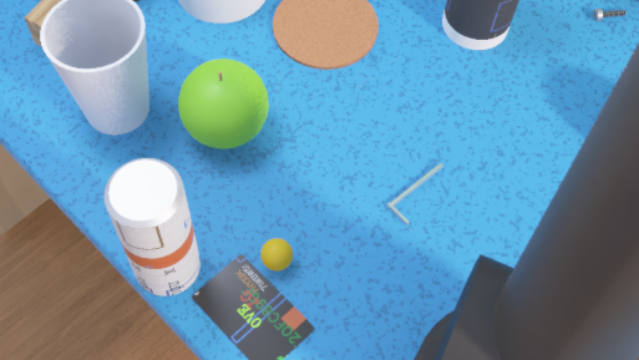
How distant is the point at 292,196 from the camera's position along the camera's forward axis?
697mm

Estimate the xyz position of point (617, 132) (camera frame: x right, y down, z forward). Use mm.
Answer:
(122, -20, 347)

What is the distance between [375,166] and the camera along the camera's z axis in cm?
71.3

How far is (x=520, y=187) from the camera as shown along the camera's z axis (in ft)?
2.325

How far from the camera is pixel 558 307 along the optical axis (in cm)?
42.4

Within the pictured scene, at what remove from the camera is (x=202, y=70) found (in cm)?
67.4

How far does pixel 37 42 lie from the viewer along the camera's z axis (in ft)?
2.483

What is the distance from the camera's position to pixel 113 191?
54.3 centimetres

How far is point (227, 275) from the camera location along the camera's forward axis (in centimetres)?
66.0

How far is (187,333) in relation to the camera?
2.092ft

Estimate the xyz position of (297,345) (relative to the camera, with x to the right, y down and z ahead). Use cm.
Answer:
(-1.7, 12.6, 63.6)

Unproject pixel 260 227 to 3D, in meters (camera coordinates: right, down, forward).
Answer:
(-0.048, 0.039, 0.682)

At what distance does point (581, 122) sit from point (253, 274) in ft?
1.046
